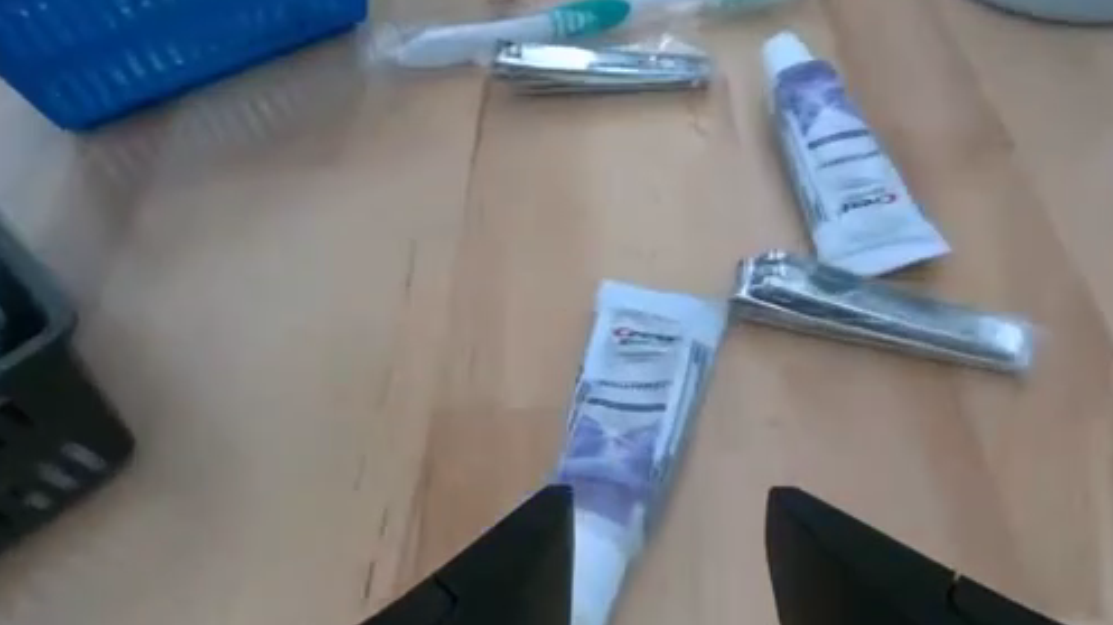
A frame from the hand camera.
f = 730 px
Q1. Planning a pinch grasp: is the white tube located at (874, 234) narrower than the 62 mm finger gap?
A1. Yep.

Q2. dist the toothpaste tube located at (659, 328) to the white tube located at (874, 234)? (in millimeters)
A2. 71

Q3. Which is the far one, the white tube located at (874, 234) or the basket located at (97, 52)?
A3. basket

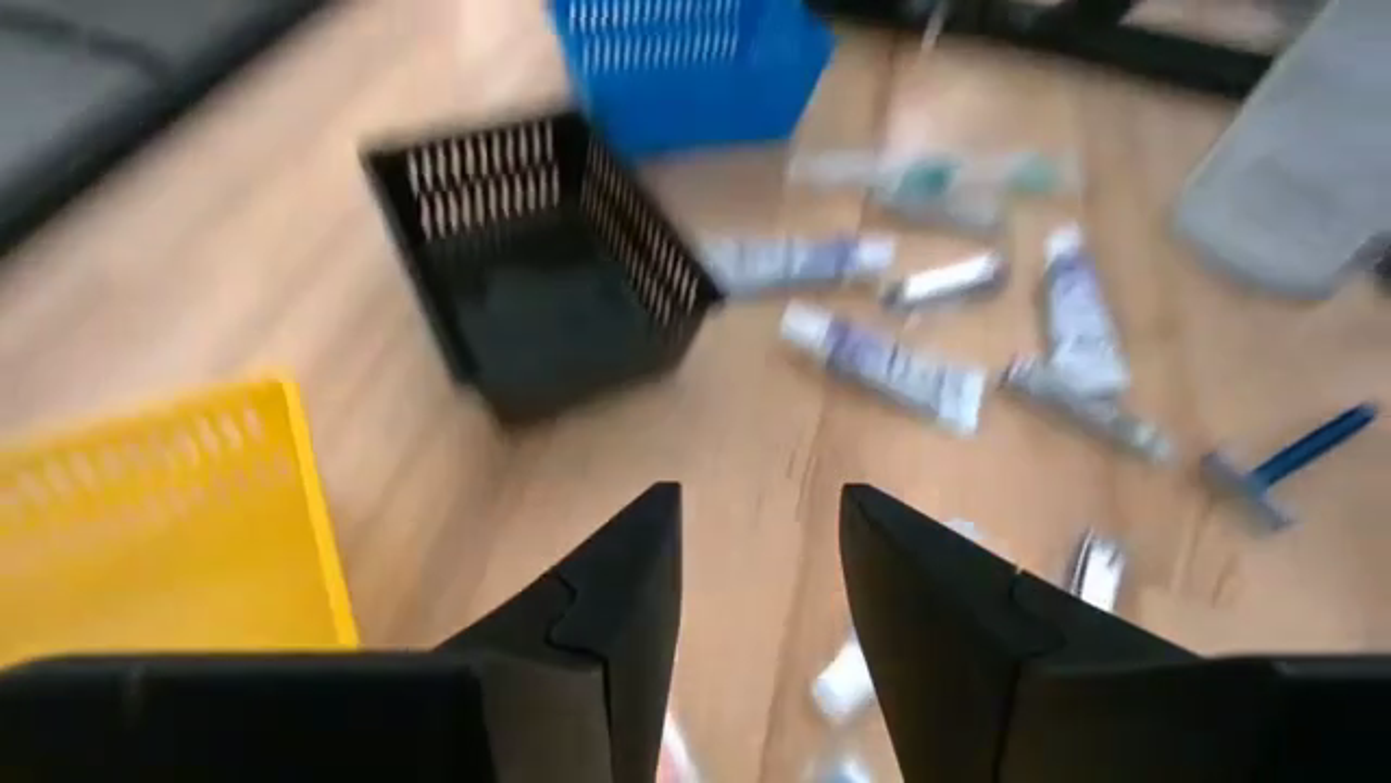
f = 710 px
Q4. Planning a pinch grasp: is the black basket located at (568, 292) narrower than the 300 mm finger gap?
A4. Yep.

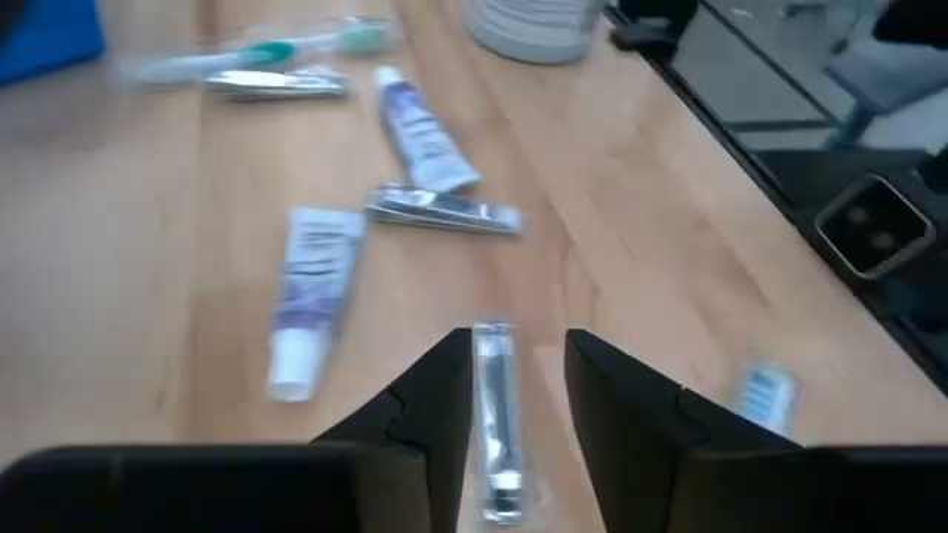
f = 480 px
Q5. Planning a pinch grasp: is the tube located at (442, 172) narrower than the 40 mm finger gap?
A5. Yep.

